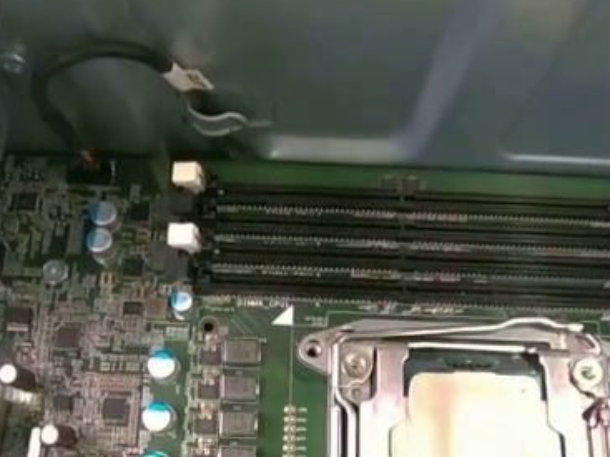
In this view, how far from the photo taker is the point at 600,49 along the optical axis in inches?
6.58

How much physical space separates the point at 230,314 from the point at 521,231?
0.10m

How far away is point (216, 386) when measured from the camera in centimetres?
19.3

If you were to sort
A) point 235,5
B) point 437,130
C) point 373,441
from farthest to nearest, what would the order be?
point 437,130, point 373,441, point 235,5

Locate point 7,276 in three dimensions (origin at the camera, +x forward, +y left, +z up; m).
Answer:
(0.202, 0.093, -0.015)

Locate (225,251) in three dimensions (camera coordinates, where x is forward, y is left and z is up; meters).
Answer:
(0.206, 0.025, -0.007)

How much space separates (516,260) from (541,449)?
0.193ft

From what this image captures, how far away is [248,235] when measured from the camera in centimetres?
21.0

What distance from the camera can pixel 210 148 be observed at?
0.22 meters

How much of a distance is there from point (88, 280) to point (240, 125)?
0.221ft

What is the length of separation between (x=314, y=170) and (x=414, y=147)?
0.03m

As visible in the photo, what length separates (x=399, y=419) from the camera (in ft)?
0.61

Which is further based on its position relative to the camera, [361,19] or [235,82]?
[235,82]

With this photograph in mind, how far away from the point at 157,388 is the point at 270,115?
3.50 inches

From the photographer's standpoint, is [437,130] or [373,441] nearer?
[373,441]

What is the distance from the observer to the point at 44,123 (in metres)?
0.19

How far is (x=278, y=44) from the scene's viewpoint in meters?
0.17

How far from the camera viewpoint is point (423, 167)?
225 mm

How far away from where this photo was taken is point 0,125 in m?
0.18

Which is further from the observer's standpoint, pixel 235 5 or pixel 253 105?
pixel 253 105

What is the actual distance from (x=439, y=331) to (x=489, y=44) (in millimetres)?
84

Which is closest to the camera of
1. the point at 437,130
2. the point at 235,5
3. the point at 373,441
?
the point at 235,5

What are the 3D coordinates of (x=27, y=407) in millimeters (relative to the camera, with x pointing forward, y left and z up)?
(188, 82, -53)
